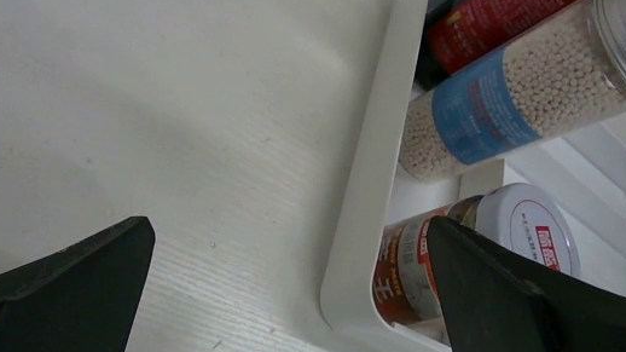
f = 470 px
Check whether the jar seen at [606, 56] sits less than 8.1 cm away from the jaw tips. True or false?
False.
